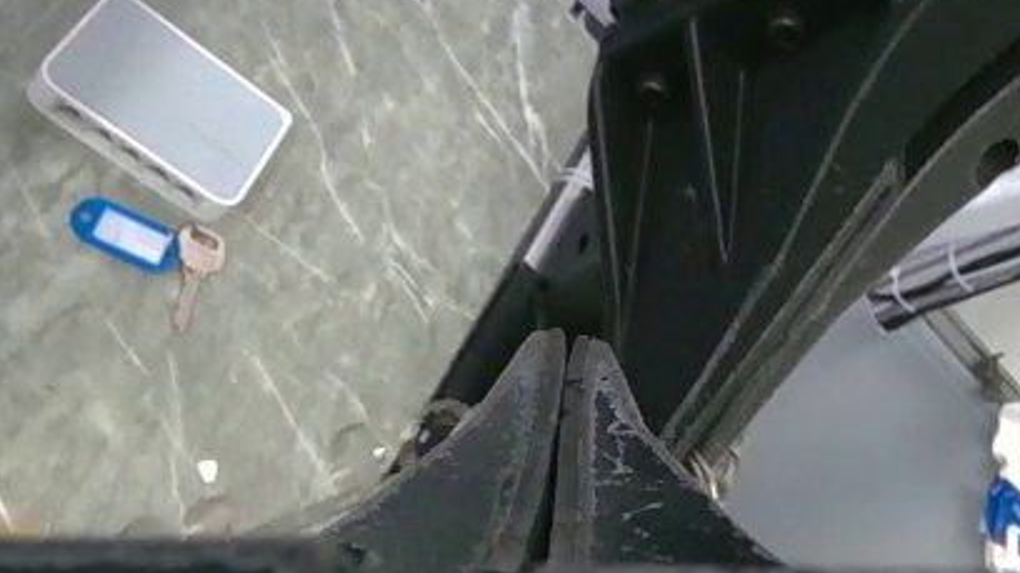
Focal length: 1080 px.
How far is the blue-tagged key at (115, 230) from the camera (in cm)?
46.3
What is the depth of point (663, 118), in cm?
20.3
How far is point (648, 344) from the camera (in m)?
0.182
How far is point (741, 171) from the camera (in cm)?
18.6
